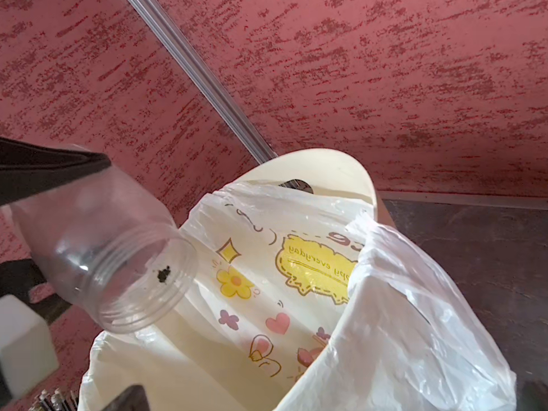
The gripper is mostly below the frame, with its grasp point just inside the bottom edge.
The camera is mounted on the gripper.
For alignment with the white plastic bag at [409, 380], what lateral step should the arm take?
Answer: 4.0 centimetres to the right.
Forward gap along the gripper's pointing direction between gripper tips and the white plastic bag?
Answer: 7.1 centimetres.
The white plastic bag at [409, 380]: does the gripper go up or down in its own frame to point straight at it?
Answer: Down.
